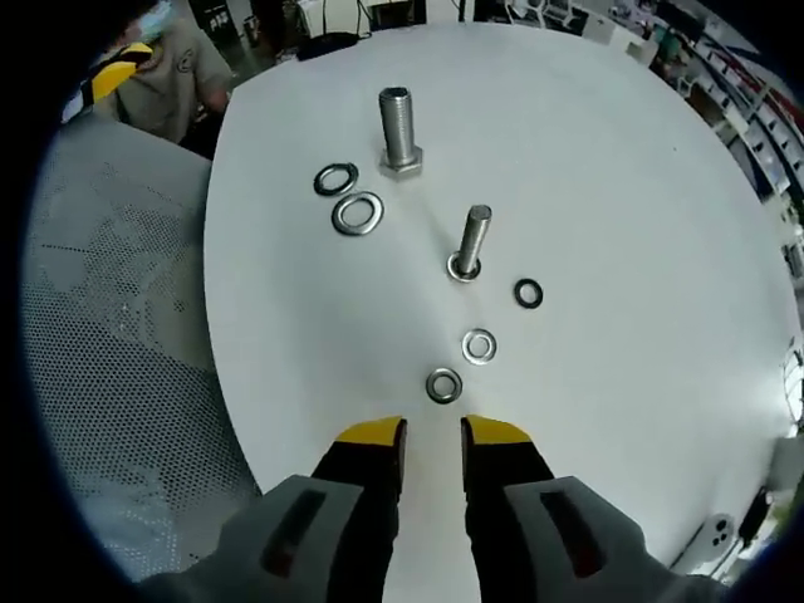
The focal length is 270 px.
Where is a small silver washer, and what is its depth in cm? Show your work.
Pixel: (479, 333)
Opposite edges: (466, 359), (490, 334)
Size in pixels = √((490 − 466)² + (359 − 334)²) = 35 px
Actual size ≈ 1.9 cm
Distance from the camera = focal length × actual size ÷ size in pixels = 270 × 1.9 ÷ 35 = 14.7 cm
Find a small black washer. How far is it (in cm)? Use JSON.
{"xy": [523, 283], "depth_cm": 15.1}
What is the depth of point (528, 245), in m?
0.158
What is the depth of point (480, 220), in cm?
9.8
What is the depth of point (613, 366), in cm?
13.4
